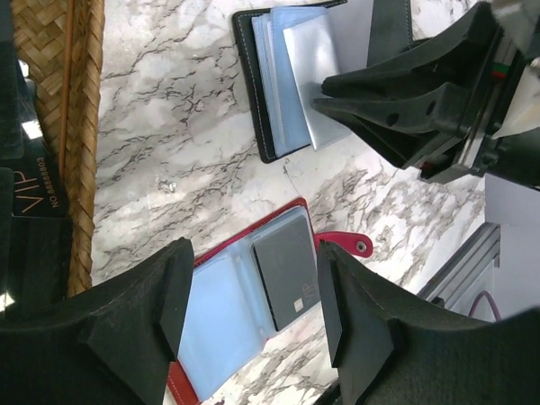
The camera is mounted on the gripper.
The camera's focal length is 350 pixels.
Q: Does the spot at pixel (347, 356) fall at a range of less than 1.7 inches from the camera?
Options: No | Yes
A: No
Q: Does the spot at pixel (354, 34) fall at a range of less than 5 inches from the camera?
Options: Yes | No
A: No
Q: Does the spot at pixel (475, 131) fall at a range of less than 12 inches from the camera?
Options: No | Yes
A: Yes
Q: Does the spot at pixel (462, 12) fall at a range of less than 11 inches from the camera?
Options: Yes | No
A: No
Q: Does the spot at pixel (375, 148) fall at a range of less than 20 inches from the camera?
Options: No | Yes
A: Yes
